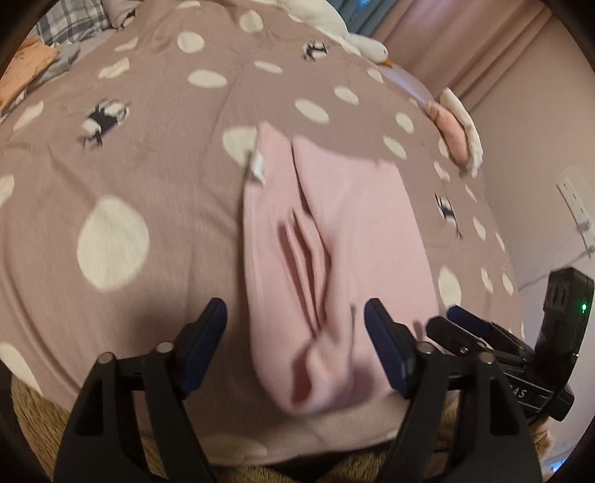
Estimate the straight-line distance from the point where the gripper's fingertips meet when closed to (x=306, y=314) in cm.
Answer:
1.9

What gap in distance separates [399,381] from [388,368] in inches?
0.44

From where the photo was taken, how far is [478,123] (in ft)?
3.600

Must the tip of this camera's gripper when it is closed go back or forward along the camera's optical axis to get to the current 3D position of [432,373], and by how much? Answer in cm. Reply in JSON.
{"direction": "back", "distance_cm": 7.3}

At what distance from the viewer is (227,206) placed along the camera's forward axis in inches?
7.41

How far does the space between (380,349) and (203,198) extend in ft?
0.568

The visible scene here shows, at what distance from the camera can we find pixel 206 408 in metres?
0.109

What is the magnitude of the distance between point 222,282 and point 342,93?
0.537 metres

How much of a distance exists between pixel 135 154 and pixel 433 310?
0.340 m

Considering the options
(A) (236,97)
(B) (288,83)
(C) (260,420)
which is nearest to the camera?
(C) (260,420)

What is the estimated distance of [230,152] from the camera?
224mm

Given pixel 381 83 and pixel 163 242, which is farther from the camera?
pixel 381 83

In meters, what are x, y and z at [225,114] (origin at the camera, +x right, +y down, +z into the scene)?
(-0.097, -0.169, 0.256)

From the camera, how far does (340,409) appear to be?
0.466ft

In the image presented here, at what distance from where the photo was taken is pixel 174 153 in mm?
193

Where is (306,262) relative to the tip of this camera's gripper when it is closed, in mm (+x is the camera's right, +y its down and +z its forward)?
(5, -21, 30)

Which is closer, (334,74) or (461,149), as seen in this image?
(334,74)

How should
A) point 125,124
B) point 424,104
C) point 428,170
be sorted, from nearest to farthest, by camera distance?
point 125,124, point 428,170, point 424,104

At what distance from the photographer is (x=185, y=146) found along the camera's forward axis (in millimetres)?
203

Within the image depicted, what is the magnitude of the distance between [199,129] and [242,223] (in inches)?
5.45

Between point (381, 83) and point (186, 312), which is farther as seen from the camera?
point (381, 83)

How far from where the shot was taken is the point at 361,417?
0.473ft

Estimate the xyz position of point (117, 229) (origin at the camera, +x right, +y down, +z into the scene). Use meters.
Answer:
(-0.140, -0.011, 0.134)

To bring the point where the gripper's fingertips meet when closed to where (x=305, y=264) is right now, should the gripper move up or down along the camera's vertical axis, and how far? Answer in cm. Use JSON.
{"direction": "up", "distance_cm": 2.0}

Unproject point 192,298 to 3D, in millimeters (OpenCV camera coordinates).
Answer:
(-73, 38, 141)

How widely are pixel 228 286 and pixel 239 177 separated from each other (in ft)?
0.364

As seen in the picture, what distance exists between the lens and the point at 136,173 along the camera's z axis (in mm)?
163
